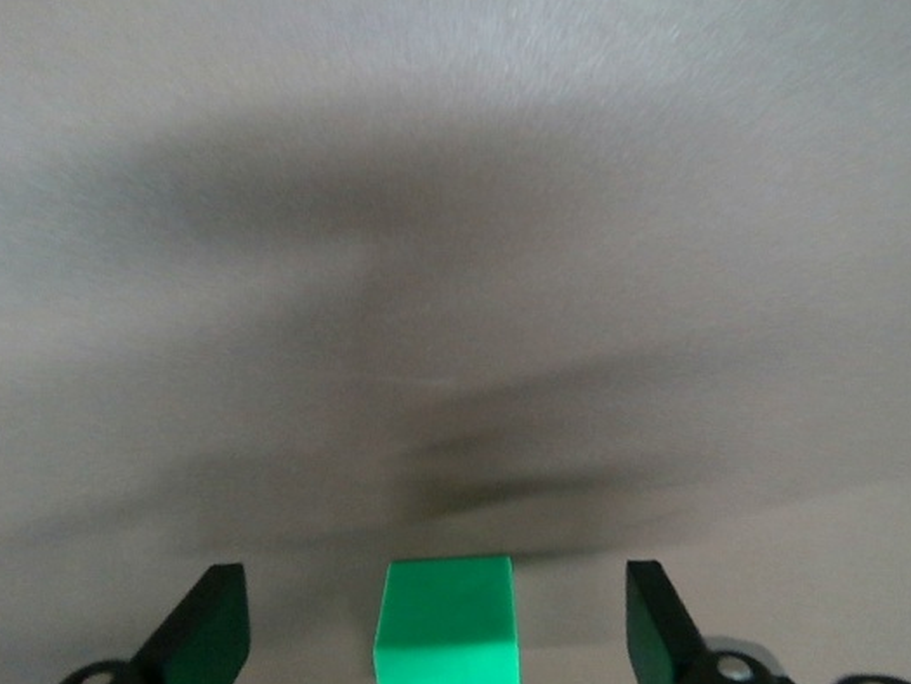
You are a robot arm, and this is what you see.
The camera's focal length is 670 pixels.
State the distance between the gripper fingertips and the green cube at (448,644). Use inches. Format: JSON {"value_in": 0.7}
